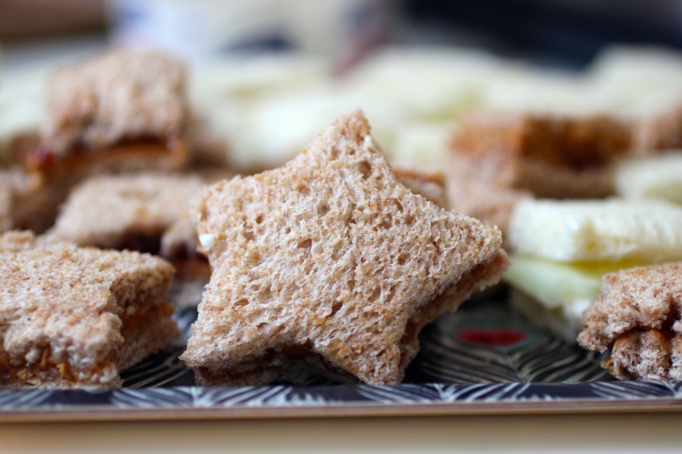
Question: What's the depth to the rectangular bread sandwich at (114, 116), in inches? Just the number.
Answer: 10.3

